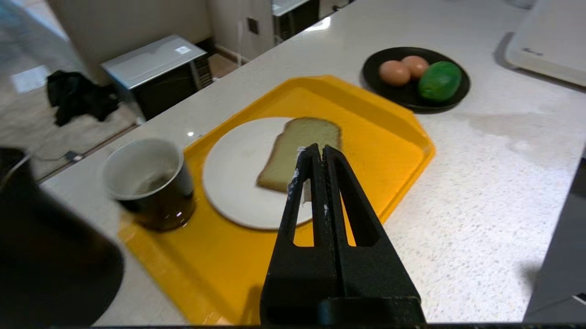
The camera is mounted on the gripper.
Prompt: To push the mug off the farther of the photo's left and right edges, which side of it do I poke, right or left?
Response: left

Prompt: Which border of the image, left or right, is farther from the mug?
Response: right

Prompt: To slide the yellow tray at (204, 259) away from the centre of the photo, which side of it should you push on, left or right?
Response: right

